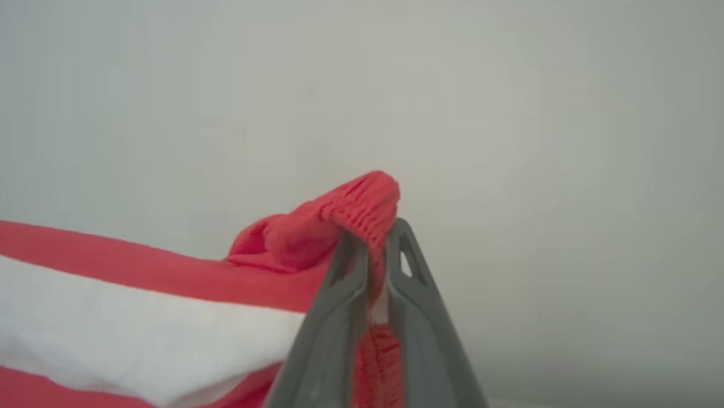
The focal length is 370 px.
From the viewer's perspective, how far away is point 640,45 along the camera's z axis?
0.941ft

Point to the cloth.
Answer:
(60, 374)

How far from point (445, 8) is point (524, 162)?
0.164 metres

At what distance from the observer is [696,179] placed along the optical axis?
0.303 m

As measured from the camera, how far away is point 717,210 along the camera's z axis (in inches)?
12.00

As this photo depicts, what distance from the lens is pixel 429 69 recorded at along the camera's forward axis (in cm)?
36.8

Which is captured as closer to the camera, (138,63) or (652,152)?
(652,152)

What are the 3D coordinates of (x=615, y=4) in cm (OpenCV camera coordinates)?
(20.5, -16.2, 28.4)

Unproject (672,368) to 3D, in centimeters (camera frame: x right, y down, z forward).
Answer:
(36.2, 19.1, 38.2)

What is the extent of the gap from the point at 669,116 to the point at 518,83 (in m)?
0.132

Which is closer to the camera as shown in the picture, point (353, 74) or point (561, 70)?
point (561, 70)

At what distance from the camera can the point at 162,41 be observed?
1.555 feet

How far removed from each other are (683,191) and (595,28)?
0.169m

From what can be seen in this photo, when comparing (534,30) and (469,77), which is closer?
(534,30)

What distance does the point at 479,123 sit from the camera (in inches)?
14.48

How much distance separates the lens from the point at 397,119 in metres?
0.402

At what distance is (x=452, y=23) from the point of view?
13.48 inches

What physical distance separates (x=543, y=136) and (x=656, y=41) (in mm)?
114
